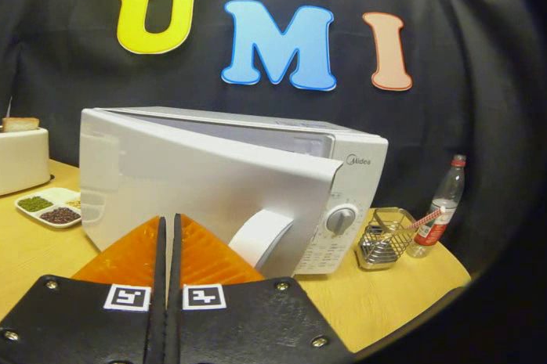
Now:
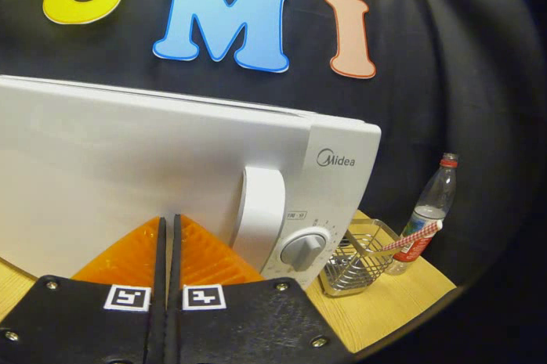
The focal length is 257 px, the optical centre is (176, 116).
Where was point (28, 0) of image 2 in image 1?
[100, 29]
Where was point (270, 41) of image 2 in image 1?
[320, 63]
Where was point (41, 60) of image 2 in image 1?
[123, 85]
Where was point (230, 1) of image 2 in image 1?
[283, 30]
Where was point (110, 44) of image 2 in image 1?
[184, 70]
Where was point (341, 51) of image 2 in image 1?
[380, 67]
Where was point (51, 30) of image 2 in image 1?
[127, 58]
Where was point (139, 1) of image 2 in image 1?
[203, 30]
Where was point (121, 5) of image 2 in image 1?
[190, 36]
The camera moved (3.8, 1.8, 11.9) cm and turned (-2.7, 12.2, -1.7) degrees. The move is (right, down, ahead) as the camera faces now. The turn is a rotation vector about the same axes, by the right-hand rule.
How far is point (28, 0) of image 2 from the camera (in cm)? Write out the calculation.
In image 1: (100, 29)
Lens distortion: too large to triangulate
Depth by eye ≈ 62.5 cm
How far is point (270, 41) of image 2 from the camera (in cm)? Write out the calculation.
In image 1: (320, 63)
Lens distortion: too large to triangulate
Depth by eye ≈ 56.8 cm
